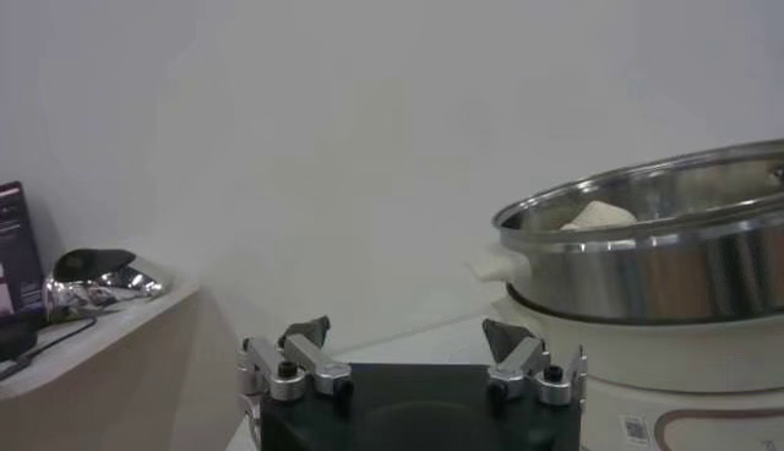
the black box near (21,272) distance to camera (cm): 69
